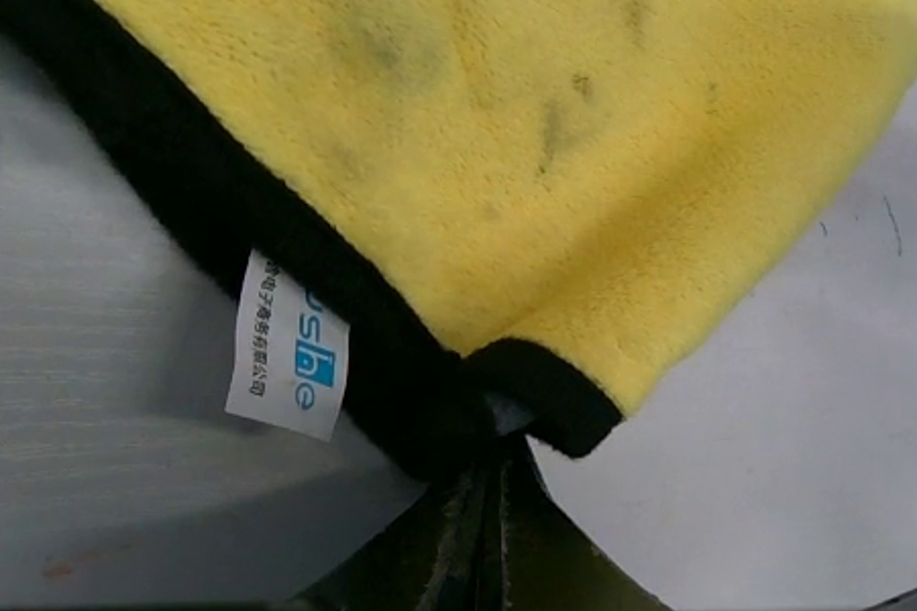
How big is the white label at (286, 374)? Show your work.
True size ~ 1.9 cm
Edge pixels: (278, 425), (301, 288)
Size in the image = sqrt((301 - 278)**2 + (425 - 288)**2) = 139 px
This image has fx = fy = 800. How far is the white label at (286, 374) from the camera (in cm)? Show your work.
Depth = focal length * true size / size in the image = 800 * 1.9 / 139 = 10.9 cm
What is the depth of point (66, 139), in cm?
9.9
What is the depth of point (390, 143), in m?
0.12
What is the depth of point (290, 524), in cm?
12.7
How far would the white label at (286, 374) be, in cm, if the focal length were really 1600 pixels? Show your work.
Depth = focal length * true size / size in the image = 1600 * 1.9 / 139 = 21.9 cm
